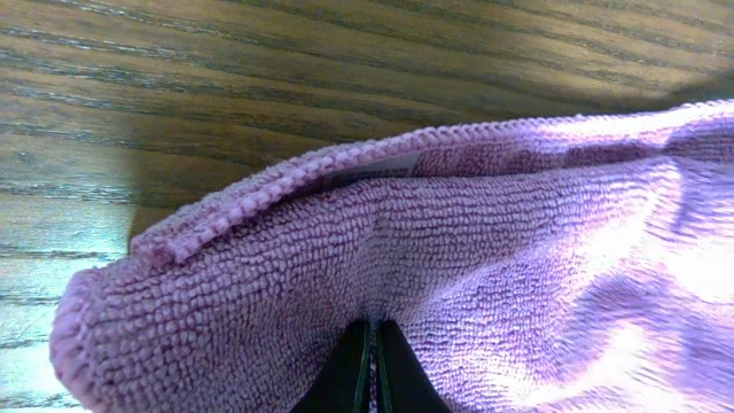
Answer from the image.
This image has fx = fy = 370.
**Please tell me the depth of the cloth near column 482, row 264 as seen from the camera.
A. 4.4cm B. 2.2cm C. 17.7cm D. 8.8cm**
D

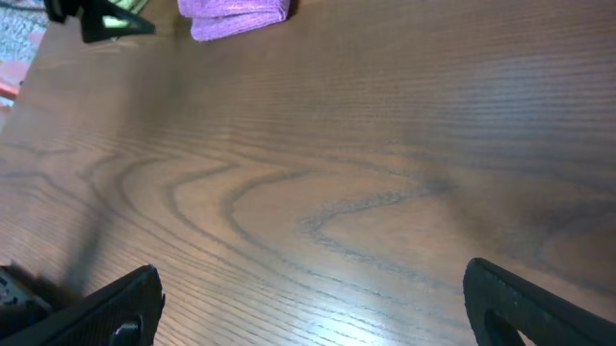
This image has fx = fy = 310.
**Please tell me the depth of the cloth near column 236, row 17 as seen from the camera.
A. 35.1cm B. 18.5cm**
A

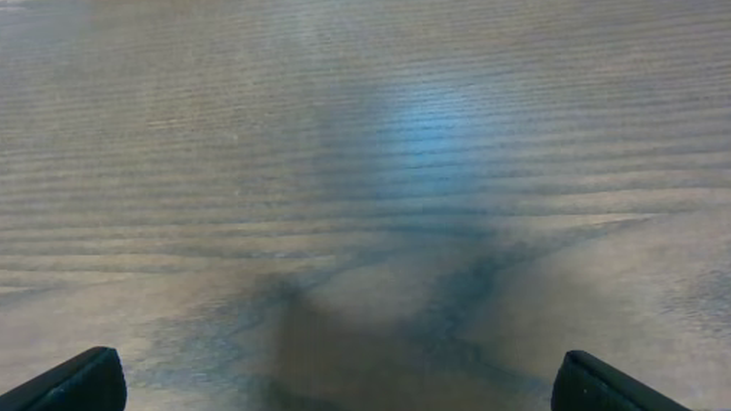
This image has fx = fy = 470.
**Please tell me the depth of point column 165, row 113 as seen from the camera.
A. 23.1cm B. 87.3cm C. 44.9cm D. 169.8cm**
A

